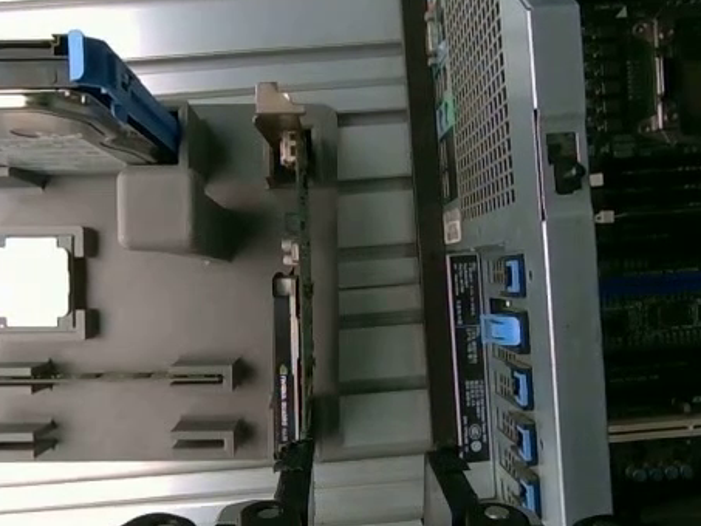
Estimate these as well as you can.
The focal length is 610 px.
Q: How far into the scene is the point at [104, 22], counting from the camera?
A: I'd estimate 361 mm.
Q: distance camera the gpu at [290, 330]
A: 281 mm.
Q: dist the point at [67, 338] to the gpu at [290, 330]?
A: It comes to 144 mm.
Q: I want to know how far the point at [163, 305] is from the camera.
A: The depth is 352 mm.
